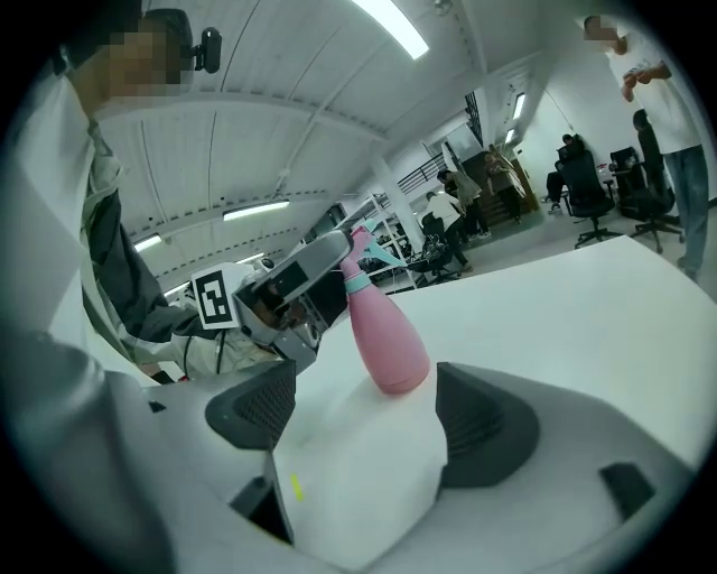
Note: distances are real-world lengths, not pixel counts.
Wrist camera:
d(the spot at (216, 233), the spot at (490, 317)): 413cm
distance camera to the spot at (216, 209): 221cm
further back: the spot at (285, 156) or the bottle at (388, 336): The spot at (285, 156)
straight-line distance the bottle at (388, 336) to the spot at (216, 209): 345cm
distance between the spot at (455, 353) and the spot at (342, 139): 313cm
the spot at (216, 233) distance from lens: 272cm
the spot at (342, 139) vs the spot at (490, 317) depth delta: 194cm
